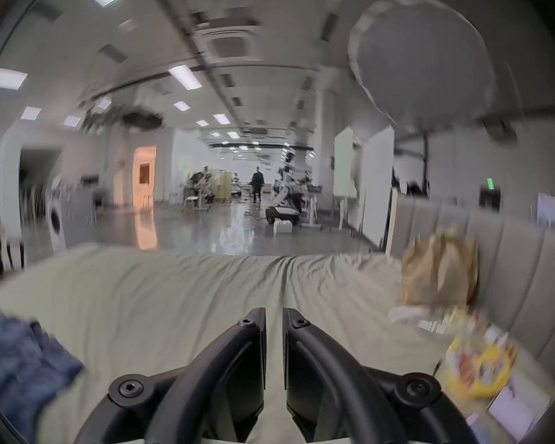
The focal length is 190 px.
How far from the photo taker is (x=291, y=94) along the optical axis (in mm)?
5391

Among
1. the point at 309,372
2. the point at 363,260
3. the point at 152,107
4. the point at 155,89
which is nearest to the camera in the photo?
the point at 309,372

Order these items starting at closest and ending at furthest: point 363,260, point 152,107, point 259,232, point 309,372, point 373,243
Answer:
point 309,372
point 363,260
point 373,243
point 259,232
point 152,107

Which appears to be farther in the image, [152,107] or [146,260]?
[152,107]

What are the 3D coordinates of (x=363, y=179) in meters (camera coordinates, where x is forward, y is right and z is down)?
(3.294, 1.577, -0.786)

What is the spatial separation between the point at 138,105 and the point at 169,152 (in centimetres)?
204.3

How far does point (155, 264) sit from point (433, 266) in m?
1.067

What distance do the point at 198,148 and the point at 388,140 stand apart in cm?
622.1

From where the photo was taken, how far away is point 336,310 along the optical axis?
0.518m

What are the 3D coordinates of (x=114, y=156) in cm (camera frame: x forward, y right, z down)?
(514.0, -587.5, -243.0)

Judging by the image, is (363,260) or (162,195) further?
(162,195)

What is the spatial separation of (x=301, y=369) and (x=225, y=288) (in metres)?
0.613

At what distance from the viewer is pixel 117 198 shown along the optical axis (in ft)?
18.126

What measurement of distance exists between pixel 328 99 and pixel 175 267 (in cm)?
638.7

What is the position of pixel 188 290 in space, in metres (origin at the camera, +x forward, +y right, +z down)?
(0.584, -0.302, 0.230)

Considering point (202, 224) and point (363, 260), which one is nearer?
point (363, 260)

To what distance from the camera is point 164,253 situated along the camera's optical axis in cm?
88.5

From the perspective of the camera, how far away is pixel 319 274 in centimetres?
76.0

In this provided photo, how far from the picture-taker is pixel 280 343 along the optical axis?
389 mm

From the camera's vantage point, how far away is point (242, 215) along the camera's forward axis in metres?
4.959

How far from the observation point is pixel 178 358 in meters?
0.307

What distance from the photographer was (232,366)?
5.8 cm

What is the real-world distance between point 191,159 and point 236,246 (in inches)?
202.96
